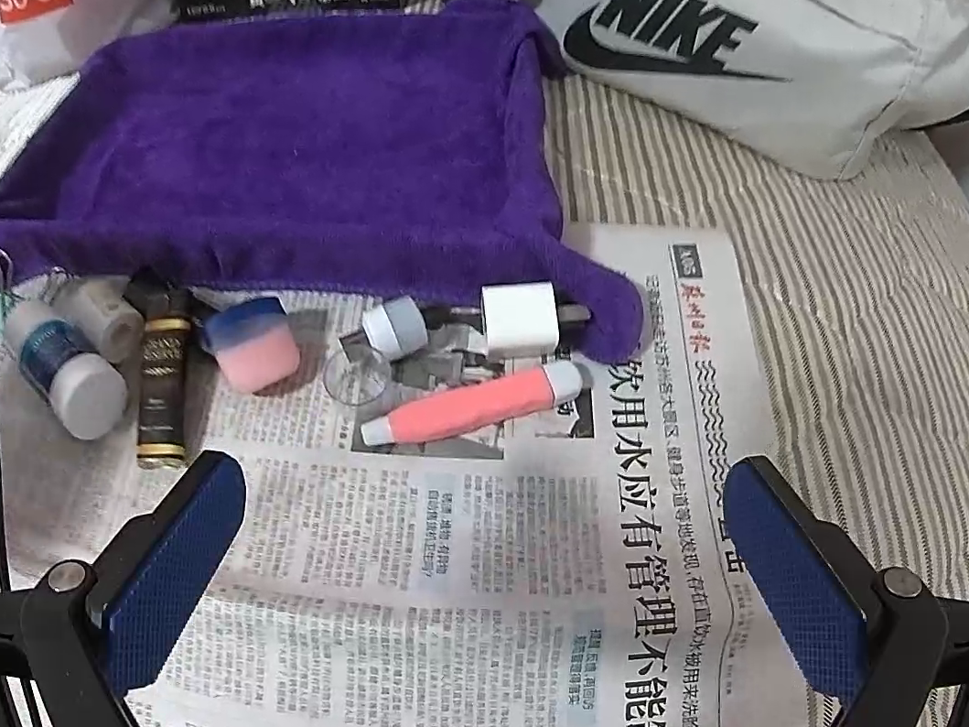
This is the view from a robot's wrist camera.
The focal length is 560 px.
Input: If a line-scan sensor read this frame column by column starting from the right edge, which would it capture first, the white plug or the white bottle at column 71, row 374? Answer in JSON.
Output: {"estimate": "the white plug"}
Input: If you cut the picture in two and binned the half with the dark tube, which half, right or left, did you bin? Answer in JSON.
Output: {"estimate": "left"}
